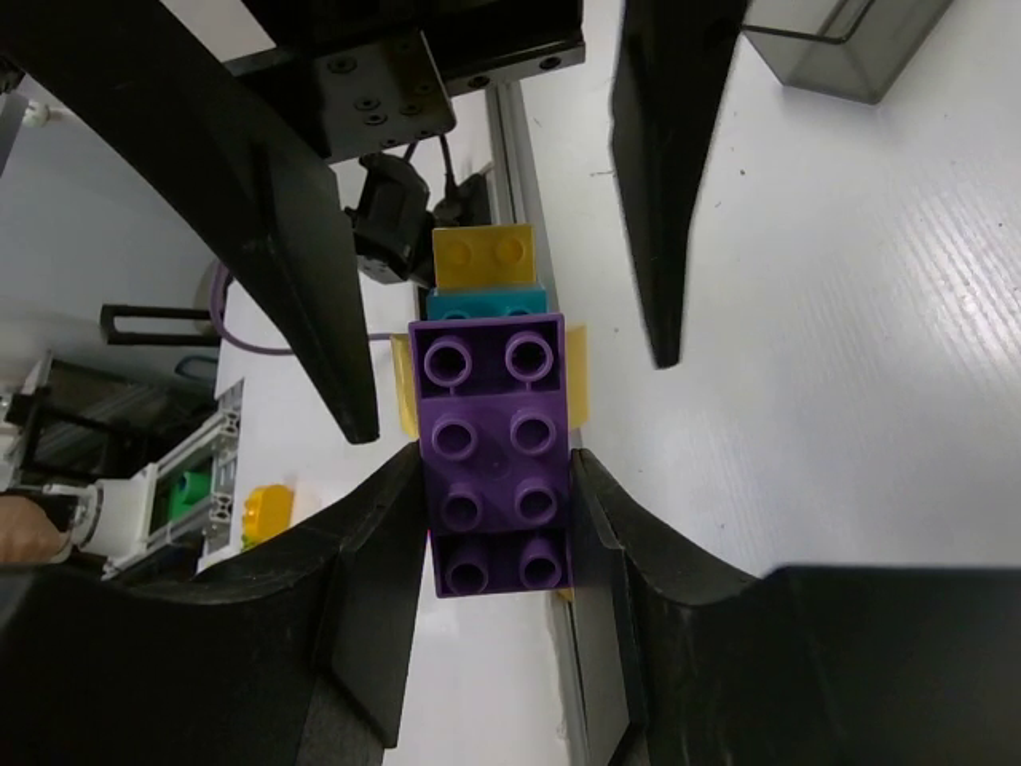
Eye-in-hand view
[request] Hey, the place where the purple lego at (x=490, y=383) is: how would the teal lego at (x=512, y=302) have to move to get there, in the camera's left/right, up/down and forward/back?
a. left: 0.4 centimetres, then down: 2.2 centimetres, then back: 4.5 centimetres b. left: 0.4 centimetres, then up: 2.2 centimetres, then back: 4.5 centimetres
[reply] a. left: 0.4 centimetres, then down: 2.2 centimetres, then back: 4.5 centimetres
[request] Is the purple lego at (x=490, y=383) thinner than 5.4 centimetres in width?
a. No b. Yes
[reply] b. Yes
